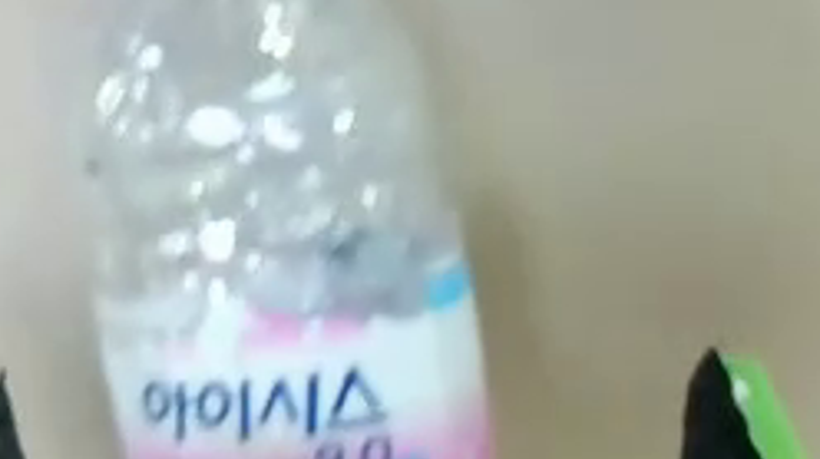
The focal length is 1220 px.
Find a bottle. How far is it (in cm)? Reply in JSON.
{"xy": [279, 269], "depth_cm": 16.9}
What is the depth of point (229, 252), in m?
0.17
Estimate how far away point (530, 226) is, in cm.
20.9
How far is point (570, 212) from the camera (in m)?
0.21
